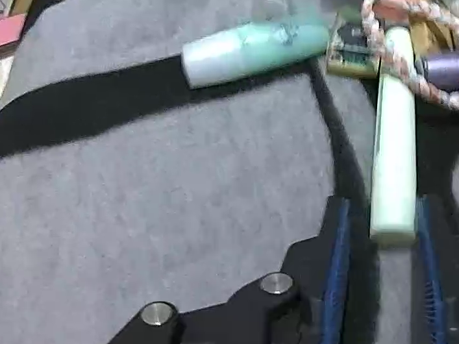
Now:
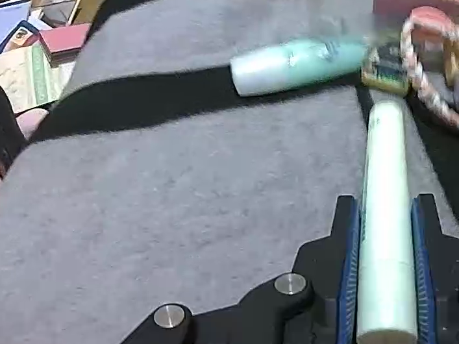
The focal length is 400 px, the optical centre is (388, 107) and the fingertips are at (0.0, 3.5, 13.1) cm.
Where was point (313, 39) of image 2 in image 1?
[267, 21]
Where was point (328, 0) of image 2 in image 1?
out of view
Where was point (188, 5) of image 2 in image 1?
out of view
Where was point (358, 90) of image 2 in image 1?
[313, 77]
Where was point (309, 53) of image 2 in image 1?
[265, 37]
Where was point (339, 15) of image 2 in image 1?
out of view
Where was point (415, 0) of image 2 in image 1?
out of view
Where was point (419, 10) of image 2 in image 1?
out of view
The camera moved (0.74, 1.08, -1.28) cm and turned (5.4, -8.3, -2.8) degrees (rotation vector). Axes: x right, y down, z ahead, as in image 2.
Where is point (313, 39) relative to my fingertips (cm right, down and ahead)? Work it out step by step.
Match in image 1: (267, 21)
Lens distortion: too large to triangulate
Depth ≈ 20.9 cm
Right of the camera ≈ -4.0 cm
Down from the camera ≈ -3.7 cm
From the fingertips = (right, down, depth) − fingertips = (-4.0, -3.7, 20.9) − (0.0, 3.5, 13.1) = (-4.0, -7.2, 7.8) cm
Between the fingers? no
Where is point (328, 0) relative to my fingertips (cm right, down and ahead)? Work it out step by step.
Match in image 1: out of view, so can't triangulate
Depth ≈ 19.9 cm
Right of the camera ≈ -3.1 cm
Down from the camera ≈ -5.5 cm
From the fingertips = (right, down, depth) − fingertips = (-3.1, -5.5, 19.9) − (0.0, 3.5, 13.1) = (-3.1, -9.0, 6.8) cm
Between the fingers? no
